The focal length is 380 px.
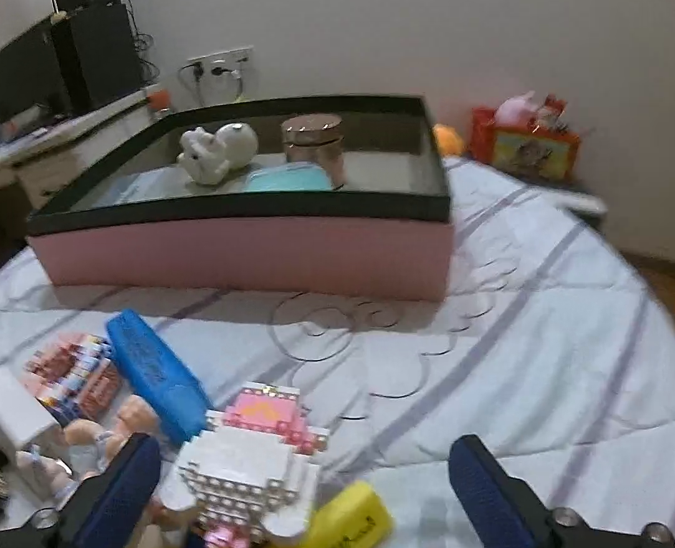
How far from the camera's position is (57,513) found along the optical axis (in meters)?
0.054

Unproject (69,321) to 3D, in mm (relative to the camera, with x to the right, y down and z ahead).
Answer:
(-167, 24, 197)

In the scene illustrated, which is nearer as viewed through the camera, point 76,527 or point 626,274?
point 76,527

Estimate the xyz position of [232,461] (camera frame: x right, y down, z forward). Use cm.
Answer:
(-2.7, 4.9, 9.0)

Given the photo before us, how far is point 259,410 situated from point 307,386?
0.041 metres

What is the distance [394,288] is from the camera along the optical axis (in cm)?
19.1

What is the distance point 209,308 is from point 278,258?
47mm

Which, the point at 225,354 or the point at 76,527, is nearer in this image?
the point at 76,527

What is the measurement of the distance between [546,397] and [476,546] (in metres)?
0.071

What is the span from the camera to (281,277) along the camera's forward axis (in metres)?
0.199

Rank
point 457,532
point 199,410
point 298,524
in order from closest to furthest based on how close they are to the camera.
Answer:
point 298,524 → point 457,532 → point 199,410

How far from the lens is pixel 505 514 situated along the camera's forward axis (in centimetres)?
6.6

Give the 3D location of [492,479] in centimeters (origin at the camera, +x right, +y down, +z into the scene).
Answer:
(3.8, 4.6, 7.6)

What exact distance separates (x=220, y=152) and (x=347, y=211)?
0.188 m

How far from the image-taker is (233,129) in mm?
318

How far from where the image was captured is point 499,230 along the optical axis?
0.242 m

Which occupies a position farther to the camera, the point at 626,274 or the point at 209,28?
the point at 209,28

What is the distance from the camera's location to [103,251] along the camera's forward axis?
0.677 ft

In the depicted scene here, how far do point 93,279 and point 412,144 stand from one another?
30.0cm

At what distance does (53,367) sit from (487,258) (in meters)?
0.242

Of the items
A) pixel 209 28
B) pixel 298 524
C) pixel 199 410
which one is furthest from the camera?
pixel 209 28

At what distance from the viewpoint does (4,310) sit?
212 mm

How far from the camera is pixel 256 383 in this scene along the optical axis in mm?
155
